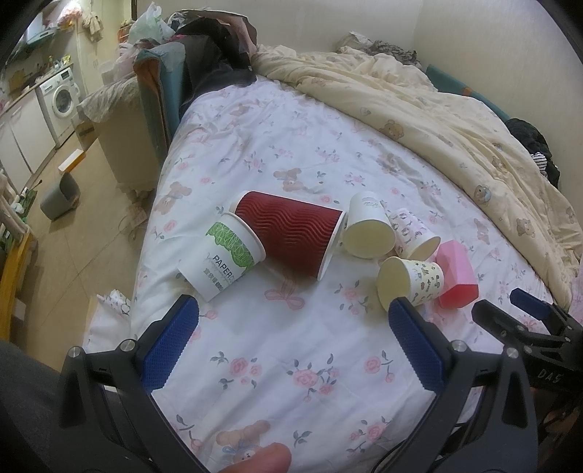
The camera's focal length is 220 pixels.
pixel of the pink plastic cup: [456, 277]
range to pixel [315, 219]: 0.233m
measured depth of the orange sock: No orange sock visible
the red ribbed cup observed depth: 0.233m
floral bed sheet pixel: [292, 364]
